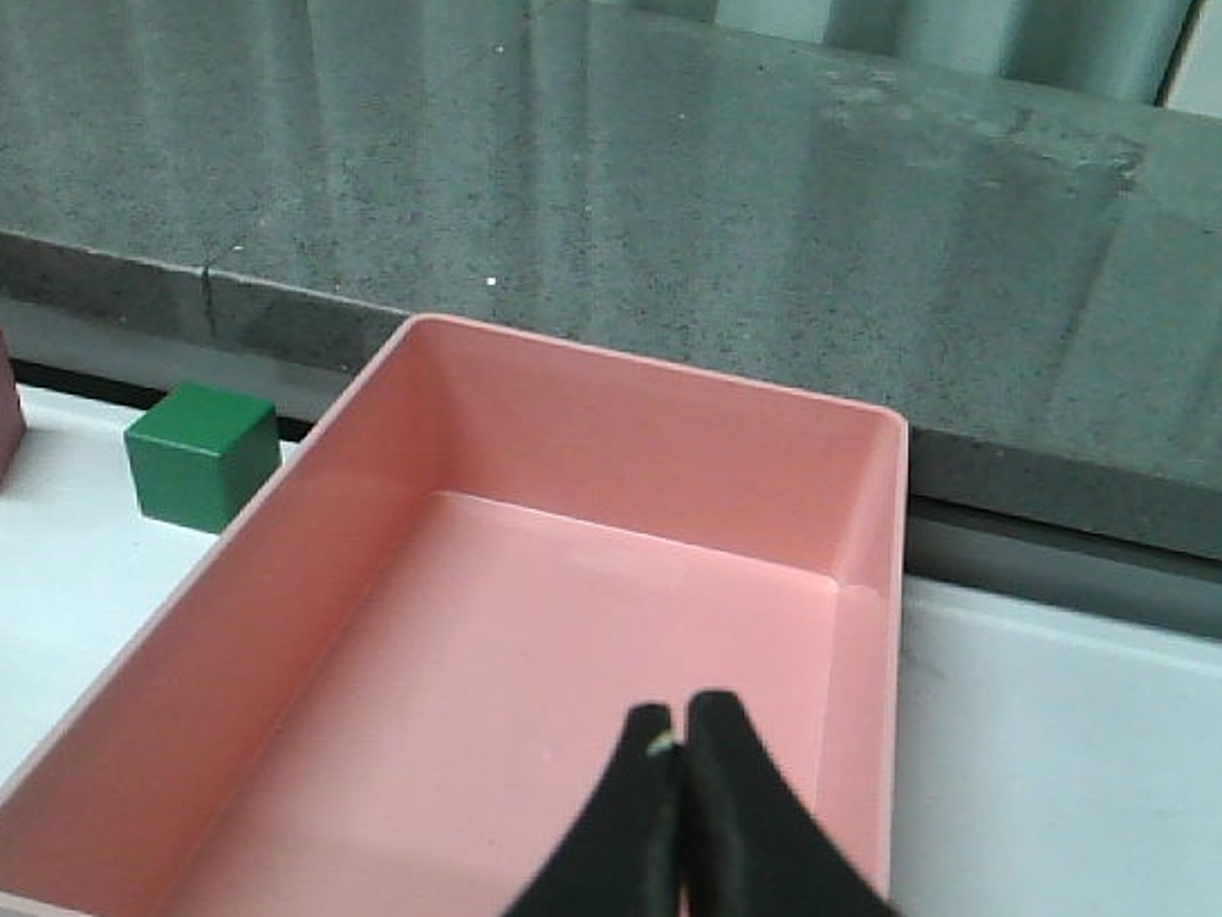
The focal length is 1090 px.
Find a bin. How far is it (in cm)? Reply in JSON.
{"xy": [884, 505], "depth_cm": 48.4}
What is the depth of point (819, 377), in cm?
52.6
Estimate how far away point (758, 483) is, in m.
0.523
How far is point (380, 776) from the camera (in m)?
0.419
